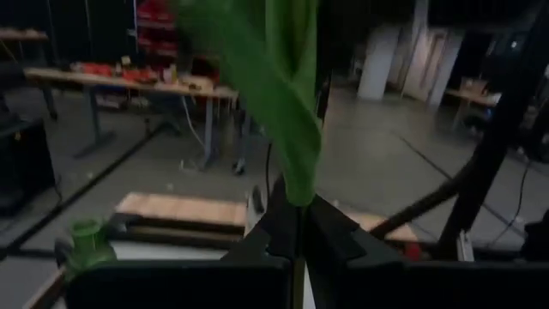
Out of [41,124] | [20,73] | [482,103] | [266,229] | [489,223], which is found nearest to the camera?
[266,229]

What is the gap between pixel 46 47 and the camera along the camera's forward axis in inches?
122.49

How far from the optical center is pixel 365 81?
570.7 cm

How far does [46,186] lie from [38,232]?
0.59 metres

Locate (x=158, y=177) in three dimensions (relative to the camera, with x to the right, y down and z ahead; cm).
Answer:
(-108.1, 18.4, 253.8)

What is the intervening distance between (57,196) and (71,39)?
2.80 metres

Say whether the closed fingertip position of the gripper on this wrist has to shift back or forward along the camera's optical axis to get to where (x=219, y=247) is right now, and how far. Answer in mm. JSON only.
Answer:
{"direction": "forward", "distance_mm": 479}

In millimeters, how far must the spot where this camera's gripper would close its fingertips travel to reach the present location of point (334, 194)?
2600

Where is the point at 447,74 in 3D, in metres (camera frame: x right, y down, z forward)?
(3.247, -1.572, 5.228)

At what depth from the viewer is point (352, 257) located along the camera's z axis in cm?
5.9

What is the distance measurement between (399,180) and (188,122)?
2660 mm

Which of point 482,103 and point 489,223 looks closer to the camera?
point 489,223

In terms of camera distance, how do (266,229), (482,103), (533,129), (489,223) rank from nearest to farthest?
1. (266,229)
2. (489,223)
3. (533,129)
4. (482,103)

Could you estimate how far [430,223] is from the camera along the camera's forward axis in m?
2.35

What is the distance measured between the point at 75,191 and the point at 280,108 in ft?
8.67

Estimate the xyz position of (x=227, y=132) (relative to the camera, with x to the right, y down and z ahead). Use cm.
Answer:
(-65.6, -33.1, 376.0)

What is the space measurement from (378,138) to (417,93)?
194.8 centimetres

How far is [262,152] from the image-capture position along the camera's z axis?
3.39m

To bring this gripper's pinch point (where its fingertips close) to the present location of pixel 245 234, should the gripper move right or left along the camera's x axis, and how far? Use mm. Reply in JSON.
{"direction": "left", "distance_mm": 78}

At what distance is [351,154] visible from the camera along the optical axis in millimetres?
3650

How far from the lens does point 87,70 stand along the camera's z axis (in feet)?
8.55

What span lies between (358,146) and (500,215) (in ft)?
5.90

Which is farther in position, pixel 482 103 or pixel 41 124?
pixel 482 103

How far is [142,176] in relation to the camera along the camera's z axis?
8.269 ft

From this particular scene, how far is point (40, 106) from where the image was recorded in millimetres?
3516

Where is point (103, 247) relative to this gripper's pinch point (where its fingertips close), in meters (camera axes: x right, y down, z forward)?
(-0.276, 0.120, 0.314)

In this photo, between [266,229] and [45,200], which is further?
[45,200]
